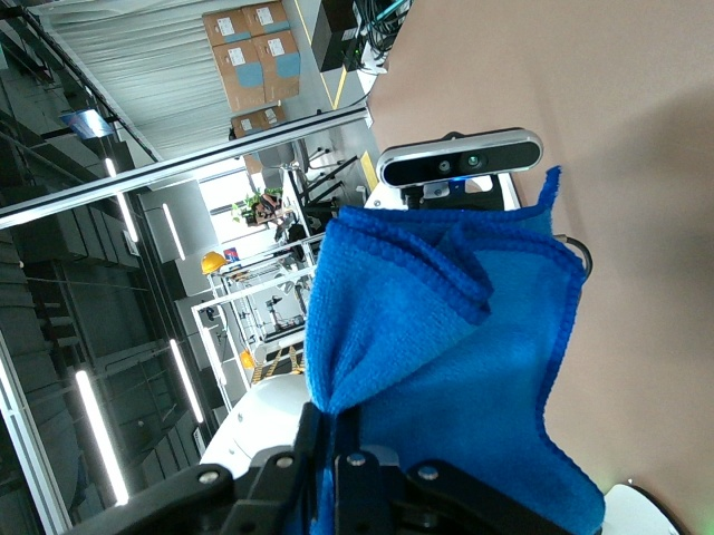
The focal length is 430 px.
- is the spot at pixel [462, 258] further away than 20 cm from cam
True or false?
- False
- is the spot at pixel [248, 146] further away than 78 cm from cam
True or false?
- True
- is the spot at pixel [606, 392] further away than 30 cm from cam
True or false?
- True
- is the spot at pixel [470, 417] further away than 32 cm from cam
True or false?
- False
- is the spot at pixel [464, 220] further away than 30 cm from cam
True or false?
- False
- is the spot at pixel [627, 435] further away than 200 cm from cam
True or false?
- False
